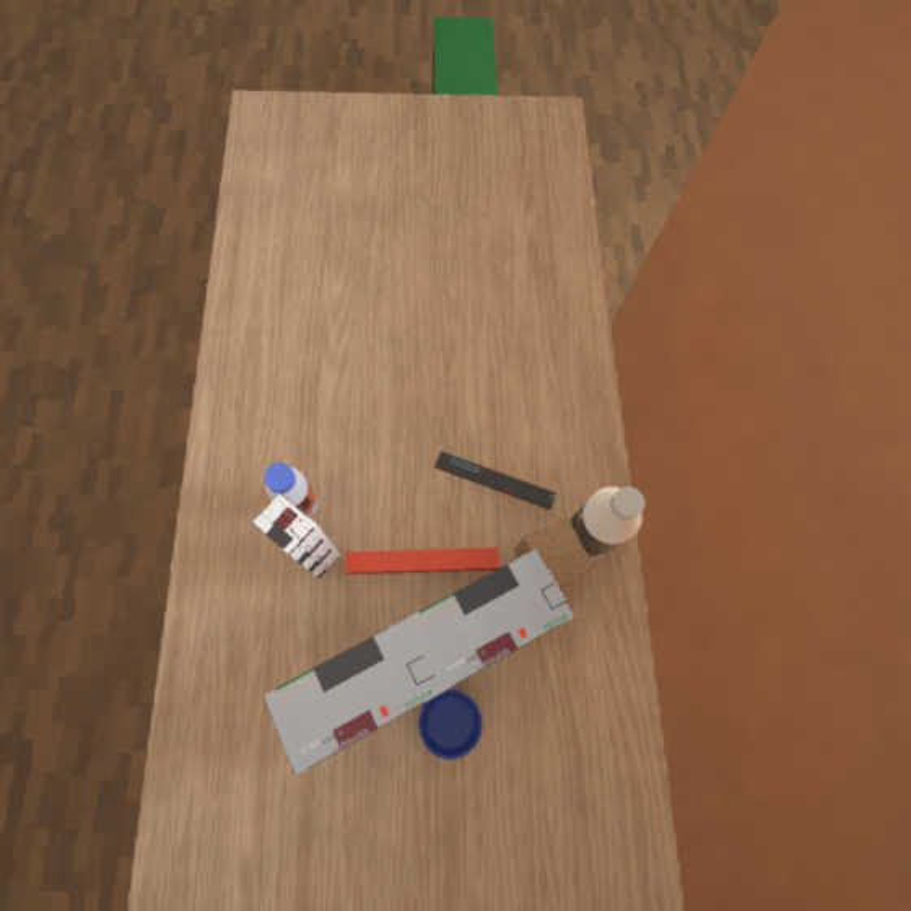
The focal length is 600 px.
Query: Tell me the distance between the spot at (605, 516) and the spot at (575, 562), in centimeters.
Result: 6.5 cm
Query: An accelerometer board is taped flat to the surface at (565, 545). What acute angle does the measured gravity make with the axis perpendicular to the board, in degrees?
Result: 0 deg
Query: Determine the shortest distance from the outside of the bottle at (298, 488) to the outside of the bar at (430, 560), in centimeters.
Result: 6.4 cm
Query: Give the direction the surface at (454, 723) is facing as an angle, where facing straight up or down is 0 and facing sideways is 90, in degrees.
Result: 0 deg
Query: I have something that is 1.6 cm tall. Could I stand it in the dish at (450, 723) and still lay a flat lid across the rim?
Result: nope
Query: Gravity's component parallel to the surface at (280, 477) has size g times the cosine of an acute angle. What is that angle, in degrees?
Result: 89 deg
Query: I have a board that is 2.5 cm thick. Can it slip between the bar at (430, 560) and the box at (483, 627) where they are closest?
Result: nope
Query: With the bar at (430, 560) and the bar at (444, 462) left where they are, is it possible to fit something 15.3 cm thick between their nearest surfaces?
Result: nope
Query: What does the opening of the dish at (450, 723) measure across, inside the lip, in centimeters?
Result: 6.1 cm
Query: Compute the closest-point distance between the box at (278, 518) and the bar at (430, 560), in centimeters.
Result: 0.8 cm
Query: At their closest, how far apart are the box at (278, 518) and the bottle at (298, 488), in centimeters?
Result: 1.5 cm
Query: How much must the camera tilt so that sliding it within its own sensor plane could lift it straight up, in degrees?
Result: 71 deg
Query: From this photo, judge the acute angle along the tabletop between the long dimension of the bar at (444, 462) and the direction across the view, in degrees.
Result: 20 deg
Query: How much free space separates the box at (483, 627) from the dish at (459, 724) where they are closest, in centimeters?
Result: 0.6 cm
